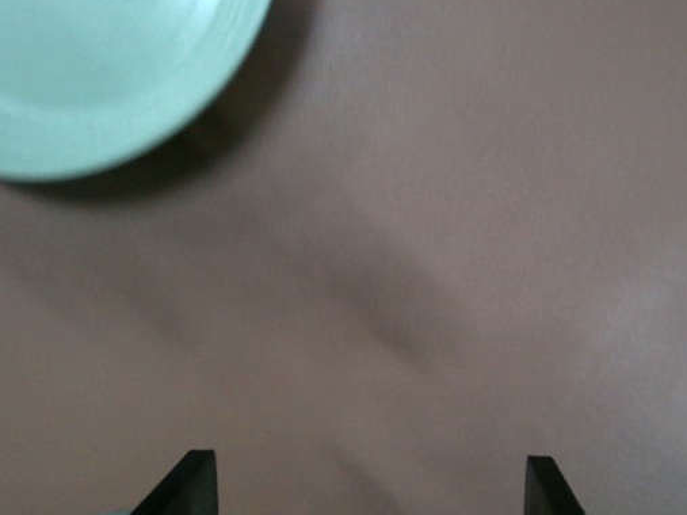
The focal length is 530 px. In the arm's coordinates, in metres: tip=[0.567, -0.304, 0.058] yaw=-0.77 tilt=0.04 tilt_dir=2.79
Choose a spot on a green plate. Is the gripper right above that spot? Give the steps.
Green plate: at (90, 69)
Spot straight below the gripper: (387, 410)
Error right in the picture ≈ -0.117 m
Error up in the picture ≈ 0.145 m
Picture right, in the arm's axes = (cos(yaw), sin(yaw)) = (cos(-0.77), sin(-0.77)) = (0.718, -0.696)
Picture up, in the arm's axes = (-sin(yaw), cos(yaw)) = (0.696, 0.718)
Move = error right × picture right + error up × picture up = -0.117 × (0.718, -0.696) + 0.145 × (0.696, 0.718) = (0.017, 0.186) m
Target = tip + move = (0.567, -0.304) + (0.017, 0.186) = (0.584, -0.118) m
Length of the move = √(0.017² + 0.186²) = 0.187 m
Lined up (within 0.02 m)? 0.187 ≥ 0.02, so no
